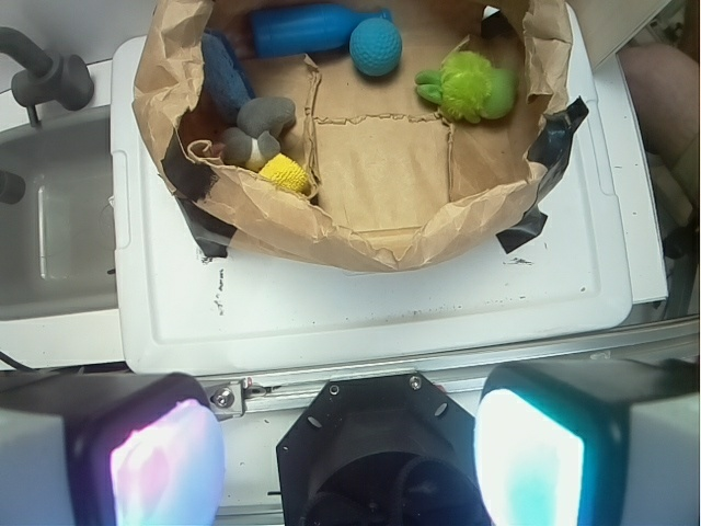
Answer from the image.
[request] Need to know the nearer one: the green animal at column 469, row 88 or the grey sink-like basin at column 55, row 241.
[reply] It looks like the green animal is nearer.
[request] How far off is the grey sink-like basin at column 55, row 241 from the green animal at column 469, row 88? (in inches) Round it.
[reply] About 16 inches, straight-line.
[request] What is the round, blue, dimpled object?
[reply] It is a ball with a textured surface.
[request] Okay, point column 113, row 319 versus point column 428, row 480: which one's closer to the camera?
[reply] Should be point column 428, row 480.
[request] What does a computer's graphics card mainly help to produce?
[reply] Images on the screen
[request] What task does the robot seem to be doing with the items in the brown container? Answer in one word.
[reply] Picking
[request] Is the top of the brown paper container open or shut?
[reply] Open
